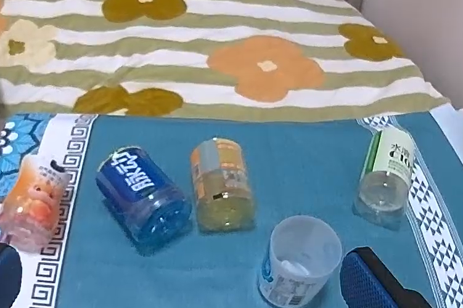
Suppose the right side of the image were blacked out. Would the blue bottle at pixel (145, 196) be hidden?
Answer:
no
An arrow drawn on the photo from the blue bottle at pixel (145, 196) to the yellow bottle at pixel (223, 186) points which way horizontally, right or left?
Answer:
right
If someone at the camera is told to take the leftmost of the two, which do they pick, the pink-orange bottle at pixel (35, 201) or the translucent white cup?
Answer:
the pink-orange bottle
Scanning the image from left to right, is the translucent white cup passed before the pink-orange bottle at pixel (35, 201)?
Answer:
no
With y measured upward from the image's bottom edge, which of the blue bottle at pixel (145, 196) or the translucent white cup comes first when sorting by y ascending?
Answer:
the translucent white cup
